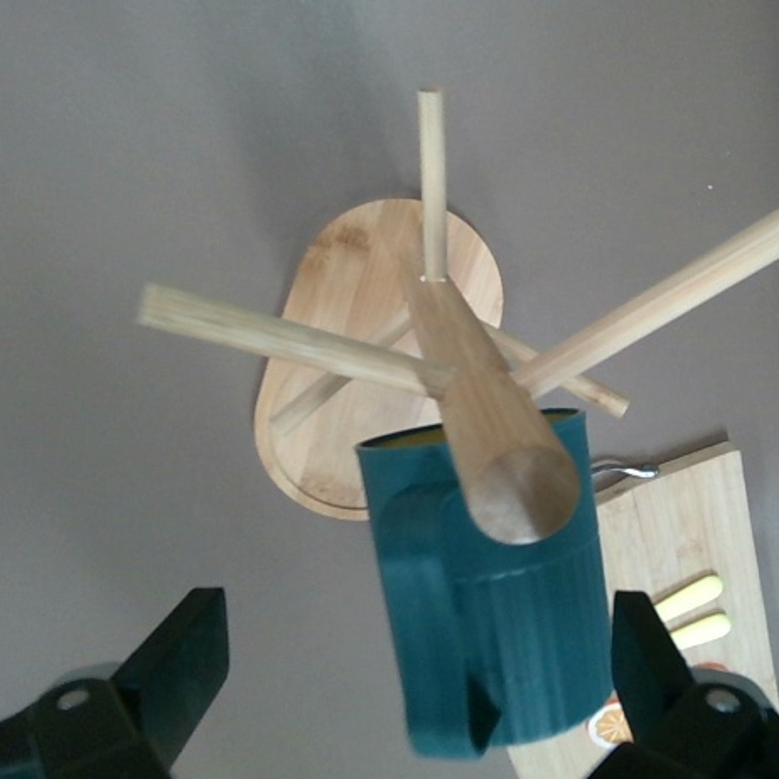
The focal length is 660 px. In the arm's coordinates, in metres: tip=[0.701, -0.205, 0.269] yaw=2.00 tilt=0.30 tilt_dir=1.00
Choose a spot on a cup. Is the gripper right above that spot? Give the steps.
Cup: pixel (498, 607)
Spot straight below the gripper: (418, 620)
Gap right in the picture ≈ 0.020 m
Gap up in the picture ≈ 0.004 m
Picture right, in the arm's axes = (cos(yaw), sin(yaw)) = (cos(2.00), sin(2.00)) = (-0.416, 0.909)
Picture up, in the arm's axes = (-sin(yaw), cos(yaw)) = (-0.909, -0.416)
Move = gap right · picture right + gap up · picture up = 0.020 · (-0.416, 0.909) + 0.004 · (-0.909, -0.416) = (-0.012, 0.017) m
Target = tip + move = (0.701, -0.205) + (-0.012, 0.017) = (0.689, -0.188) m
Length of the move = √((-0.012)² + 0.017²) = 0.021 m
Lined up (within 0.02 m)? 0.021 ≥ 0.02, so no
